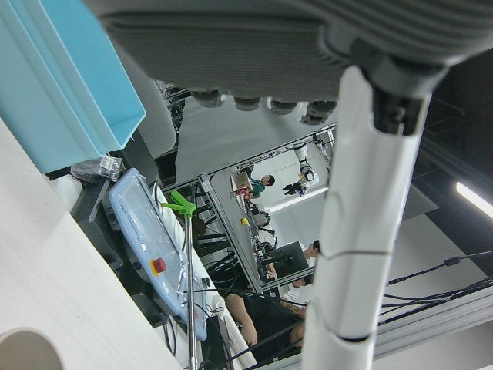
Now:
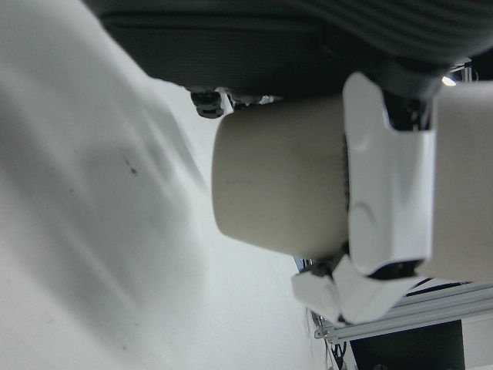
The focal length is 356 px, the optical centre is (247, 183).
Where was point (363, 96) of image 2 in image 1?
moved
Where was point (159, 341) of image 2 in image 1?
out of view
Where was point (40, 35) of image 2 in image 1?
out of view
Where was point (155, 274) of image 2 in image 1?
out of view
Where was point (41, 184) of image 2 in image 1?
out of view
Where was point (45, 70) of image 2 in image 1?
out of view
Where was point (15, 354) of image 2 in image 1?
out of view
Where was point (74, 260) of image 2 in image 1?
out of view
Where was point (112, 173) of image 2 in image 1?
out of view
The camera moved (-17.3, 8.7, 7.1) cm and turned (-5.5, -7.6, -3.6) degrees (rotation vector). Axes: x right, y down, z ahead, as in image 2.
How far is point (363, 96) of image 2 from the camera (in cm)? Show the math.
In image 1: it moved, so can't triangulate
Depth by eye ≈ 8.2 cm
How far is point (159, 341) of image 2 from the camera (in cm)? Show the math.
In image 1: out of view, so can't triangulate
Depth by eye ≈ 17.4 cm
